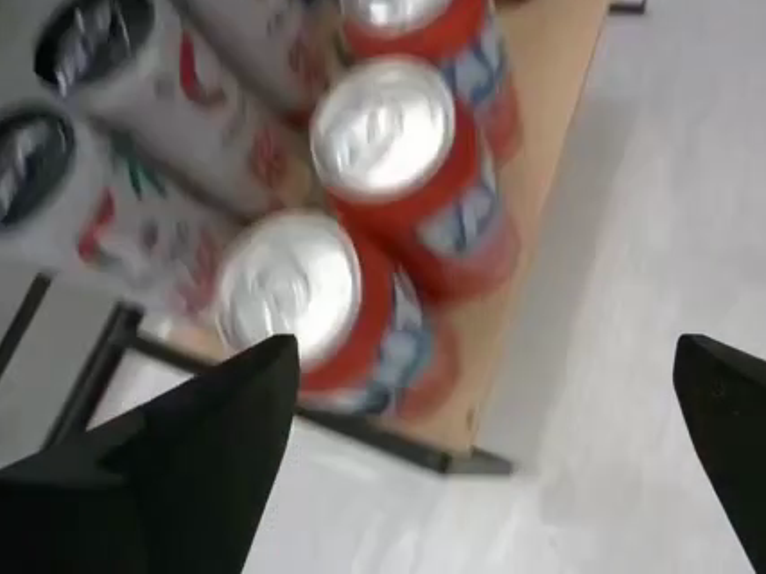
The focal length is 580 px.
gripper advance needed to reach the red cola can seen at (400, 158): 0.103 meters
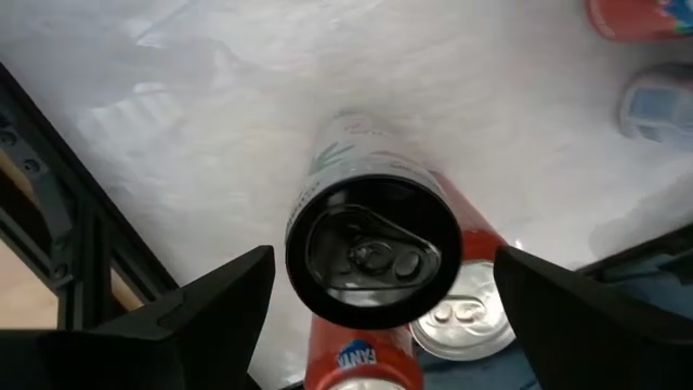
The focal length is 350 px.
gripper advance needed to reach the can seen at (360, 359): 0.043 meters
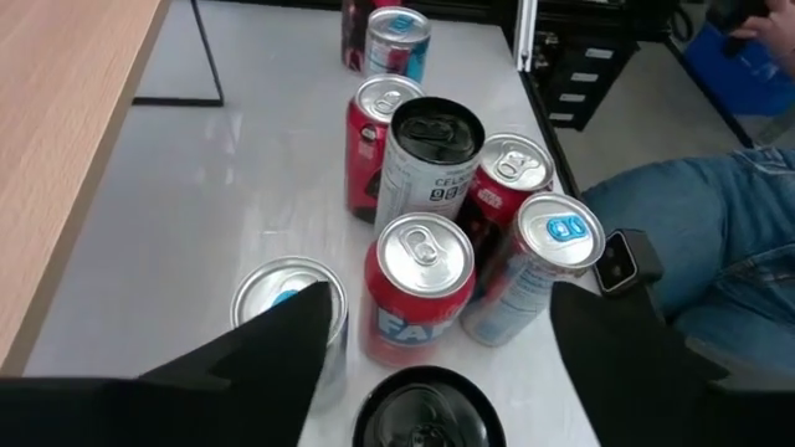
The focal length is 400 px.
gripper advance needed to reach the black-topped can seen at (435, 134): 0.138 meters
